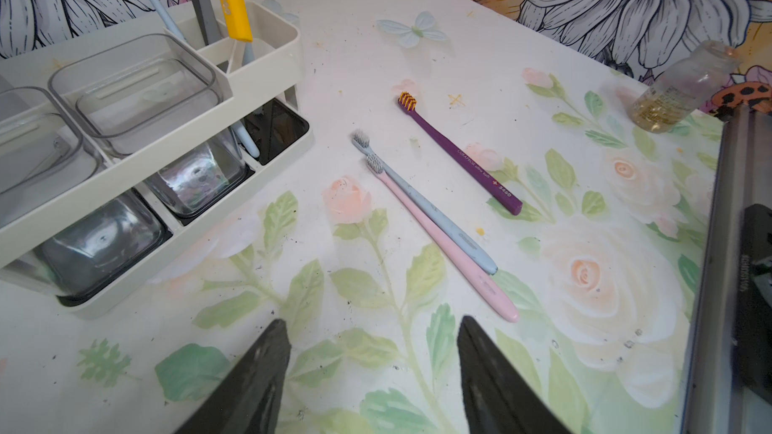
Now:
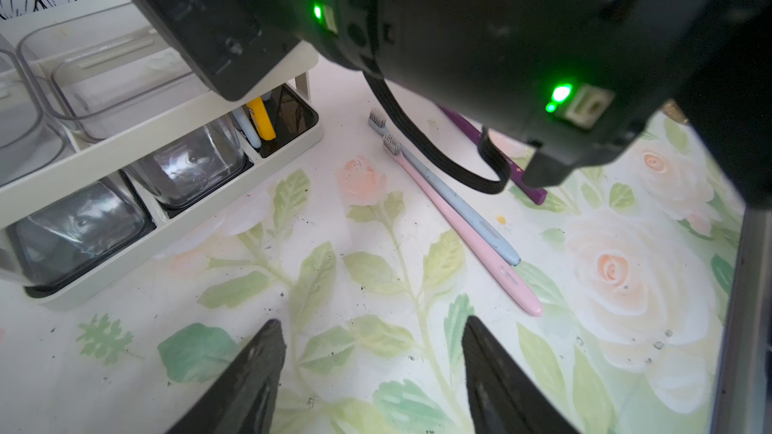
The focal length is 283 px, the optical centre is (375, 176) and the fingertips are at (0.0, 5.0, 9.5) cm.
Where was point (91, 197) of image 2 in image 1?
[107, 216]
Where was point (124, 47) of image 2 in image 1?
[134, 77]
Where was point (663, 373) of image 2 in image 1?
[633, 371]
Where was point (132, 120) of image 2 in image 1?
[151, 137]
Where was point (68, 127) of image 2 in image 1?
[100, 146]
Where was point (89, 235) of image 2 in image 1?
[111, 248]
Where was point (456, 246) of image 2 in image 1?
[438, 258]
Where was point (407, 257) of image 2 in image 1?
[391, 271]
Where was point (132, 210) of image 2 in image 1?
[150, 221]
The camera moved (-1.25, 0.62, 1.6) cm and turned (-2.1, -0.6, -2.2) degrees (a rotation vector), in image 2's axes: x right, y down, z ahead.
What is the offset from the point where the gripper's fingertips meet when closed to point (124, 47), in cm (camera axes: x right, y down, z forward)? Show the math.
Same point in image 1: (134, 77)
Lens distortion: small, but non-square pixels can throw off triangulation
Estimated depth ≈ 18.2 cm
Right of the camera ≈ -16.2 cm
Down from the camera ≈ -7.8 cm
Offset = (right, down, depth) - fingertips = (-16.2, -7.8, 18.2) - (0.0, 5.0, 9.5) = (-16.2, -12.8, 8.7) cm
Between the fingers? no
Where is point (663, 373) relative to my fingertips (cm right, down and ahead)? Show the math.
Same point in image 1: (633, 371)
Lens distortion: small
With the camera's turn undone = (633, 371) rotated by (2.1, 0.6, 2.2) degrees = (625, 367)
Disparity in x = 625 - 663 = -38 px
Pixels from centre = 625 - 375 = 250 px
Depth = (focal length * move right - pixels from centre * move ahead) / disparity = (283 * (-1.25) - 250 * 1.6) / (-38) = (-353.75 - 400) / (-38) = -753.75 / (-38) = 19.8 cm
Right of the camera ≈ 20.2 cm
Down from the camera ≈ 13.0 cm
Offset = (right, down, depth) - fingertips = (20.2, 13.0, 19.8) - (0.0, 5.0, 9.5) = (20.2, 8.0, 10.3) cm
Between the fingers? no
